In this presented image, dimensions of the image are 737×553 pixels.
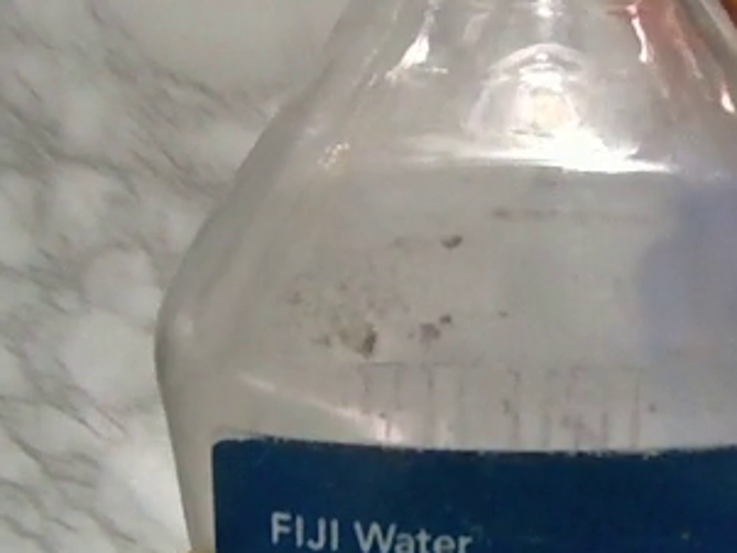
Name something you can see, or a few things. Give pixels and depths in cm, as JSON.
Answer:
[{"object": "bottle", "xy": [542, 353], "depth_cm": 5.6}]

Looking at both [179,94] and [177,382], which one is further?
[179,94]

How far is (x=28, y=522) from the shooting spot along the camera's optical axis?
0.28 meters

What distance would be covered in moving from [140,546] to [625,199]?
0.24 metres

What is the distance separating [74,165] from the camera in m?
0.29

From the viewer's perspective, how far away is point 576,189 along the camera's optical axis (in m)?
0.06

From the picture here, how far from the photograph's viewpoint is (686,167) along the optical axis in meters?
0.06

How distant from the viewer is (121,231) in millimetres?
285

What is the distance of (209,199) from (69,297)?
0.05 metres

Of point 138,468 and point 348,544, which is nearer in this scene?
point 348,544

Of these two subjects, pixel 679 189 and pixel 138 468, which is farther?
pixel 138 468

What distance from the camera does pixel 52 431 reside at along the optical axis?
284 millimetres

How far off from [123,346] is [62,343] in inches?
0.72

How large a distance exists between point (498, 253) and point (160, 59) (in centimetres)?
24.6

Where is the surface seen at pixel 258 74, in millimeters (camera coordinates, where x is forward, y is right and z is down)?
(279, -31, -58)

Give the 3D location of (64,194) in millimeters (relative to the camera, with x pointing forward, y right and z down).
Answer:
(291, -85, -24)

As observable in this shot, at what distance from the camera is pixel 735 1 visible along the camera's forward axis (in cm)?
18.9

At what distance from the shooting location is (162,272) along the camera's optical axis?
11.01 inches
